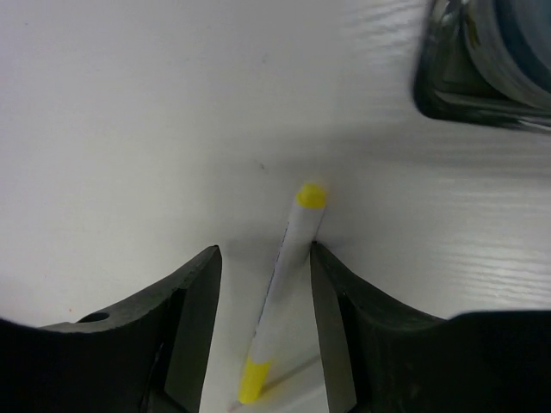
how far pixel (382, 207) from pixel (458, 90)
[a] 22.2 cm [b] 4.9 cm [c] 10.4 cm
b
Is it pixel (147, 218) or pixel (458, 90) that's farther from the camera?
[a] pixel (458, 90) [b] pixel (147, 218)
b
What is the distance between the camera and pixel (382, 207)?
[a] 13.6 cm [b] 28.3 cm
a
I want to know how far pixel (398, 83) is from the camera.
[a] 24.9 cm [b] 6.0 cm [c] 12.2 cm [d] 3.0 cm
c
Based on this photo, what's the distance between pixel (315, 234) and pixel (147, 218)?
[a] 5.0 cm [b] 8.7 cm
b
